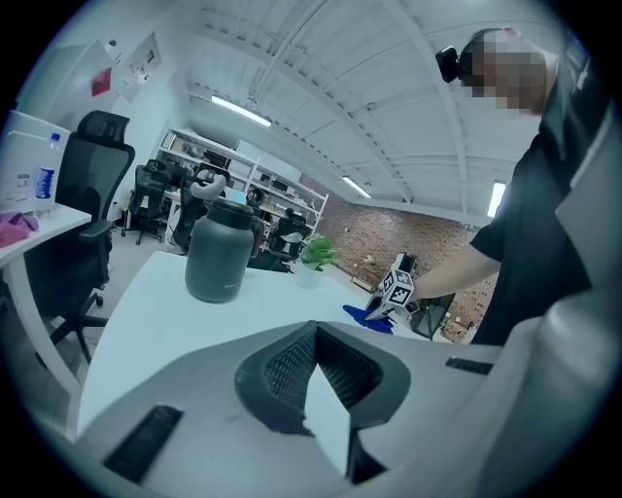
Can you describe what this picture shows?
A fisheye view over a gripper shows a white table with a large dark container, a green plant and a blue item, while a person in a dark shirt reaches over it in an office with chairs, shelves and a brick wall.
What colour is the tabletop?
White.
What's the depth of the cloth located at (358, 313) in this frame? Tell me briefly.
It's about 1.5 feet away.
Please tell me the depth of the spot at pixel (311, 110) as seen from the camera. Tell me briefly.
I'd estimate 6.9 feet.
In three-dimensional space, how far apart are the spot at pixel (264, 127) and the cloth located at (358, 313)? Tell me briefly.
approx 12.7 feet
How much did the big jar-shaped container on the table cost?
Can't tell from the photo.
